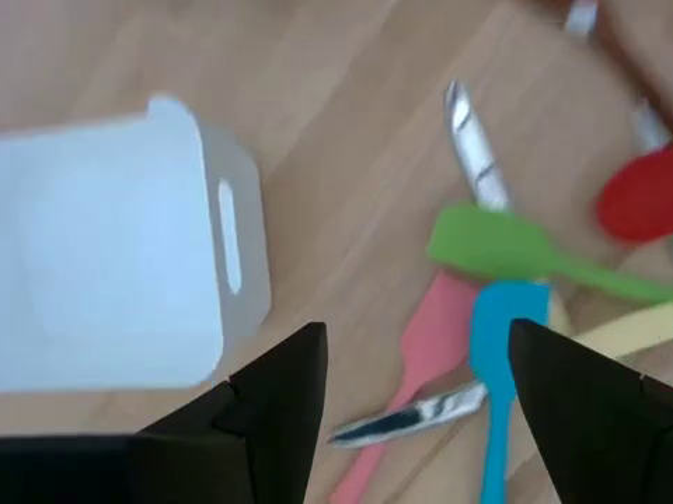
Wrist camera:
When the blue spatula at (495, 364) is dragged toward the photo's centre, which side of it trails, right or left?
Right.
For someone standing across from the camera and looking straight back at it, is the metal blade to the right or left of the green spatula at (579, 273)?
Right.
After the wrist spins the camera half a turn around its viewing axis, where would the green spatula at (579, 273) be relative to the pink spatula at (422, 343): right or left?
Left.
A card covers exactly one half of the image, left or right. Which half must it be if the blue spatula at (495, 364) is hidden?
Right.
